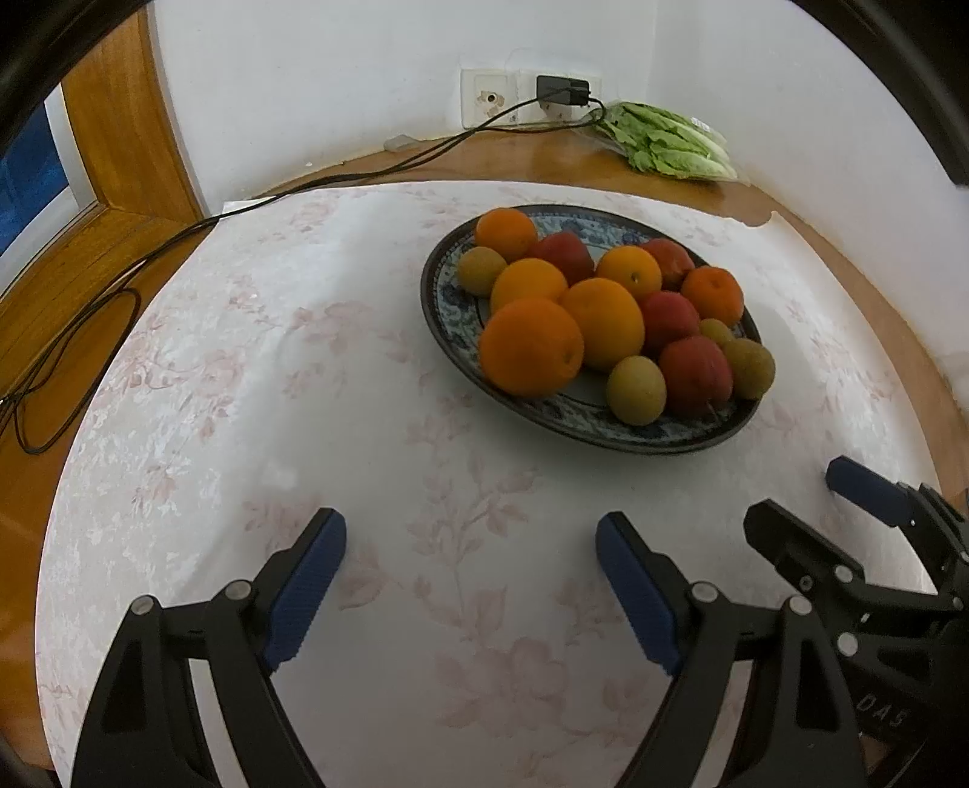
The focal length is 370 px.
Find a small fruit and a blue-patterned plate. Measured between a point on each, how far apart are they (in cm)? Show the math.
Small fruit: at (530, 346), depth ≈ 11.1 cm
Blue-patterned plate: at (455, 316), depth ≈ 15.9 cm
Offset across the image ≈ 3.3 cm
Depth offset = 15.9 - 11.1 = 4.8 cm
Total distance = sqrt(offset across the image^2 + depth offset^2) = sqrt(3.3^2 + 4.8^2) = 5.8 cm
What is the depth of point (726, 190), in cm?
34.8
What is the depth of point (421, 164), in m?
0.32
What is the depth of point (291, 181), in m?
0.32
